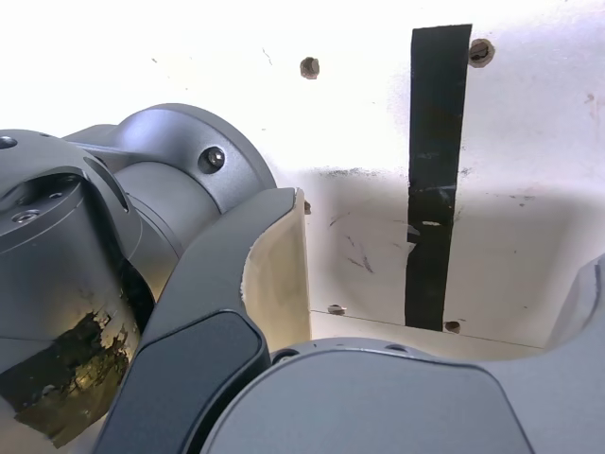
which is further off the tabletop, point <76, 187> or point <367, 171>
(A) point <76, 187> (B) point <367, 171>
A

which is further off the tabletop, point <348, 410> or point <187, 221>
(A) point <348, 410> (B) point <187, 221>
A

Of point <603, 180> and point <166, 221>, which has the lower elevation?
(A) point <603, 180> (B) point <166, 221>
A

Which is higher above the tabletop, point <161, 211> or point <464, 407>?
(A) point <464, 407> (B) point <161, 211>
A

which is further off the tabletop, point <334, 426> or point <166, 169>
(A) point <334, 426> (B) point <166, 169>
A

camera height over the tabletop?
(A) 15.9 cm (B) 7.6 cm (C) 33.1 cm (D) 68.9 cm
A

